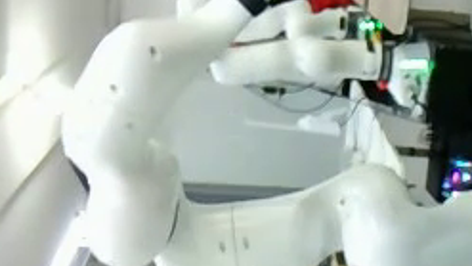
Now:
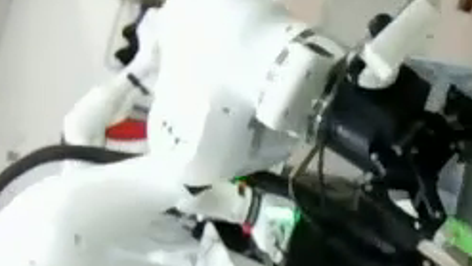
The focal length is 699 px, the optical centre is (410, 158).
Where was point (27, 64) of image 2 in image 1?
out of view
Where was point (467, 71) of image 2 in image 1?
out of view
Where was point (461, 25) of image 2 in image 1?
out of view
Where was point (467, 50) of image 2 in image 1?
out of view
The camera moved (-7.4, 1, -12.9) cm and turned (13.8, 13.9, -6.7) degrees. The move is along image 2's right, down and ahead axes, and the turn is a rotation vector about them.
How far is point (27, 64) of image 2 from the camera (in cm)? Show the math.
Match in image 1: out of view, so can't triangulate
Depth: about 518.7 cm
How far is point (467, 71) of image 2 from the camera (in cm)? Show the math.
Match in image 1: out of view, so can't triangulate
Depth: about 92.5 cm
